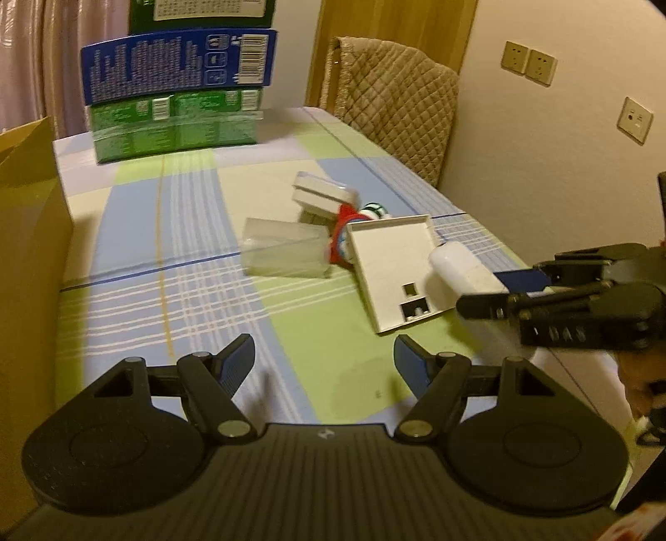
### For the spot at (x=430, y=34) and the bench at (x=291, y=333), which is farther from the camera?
The spot at (x=430, y=34)

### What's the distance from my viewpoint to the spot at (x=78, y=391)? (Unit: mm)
145 millimetres

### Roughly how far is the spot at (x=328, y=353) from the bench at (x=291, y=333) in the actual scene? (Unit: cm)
3.1 centimetres

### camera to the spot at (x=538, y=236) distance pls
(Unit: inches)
28.5 inches

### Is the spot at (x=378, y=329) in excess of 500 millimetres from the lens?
No

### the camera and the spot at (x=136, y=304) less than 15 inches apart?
Yes

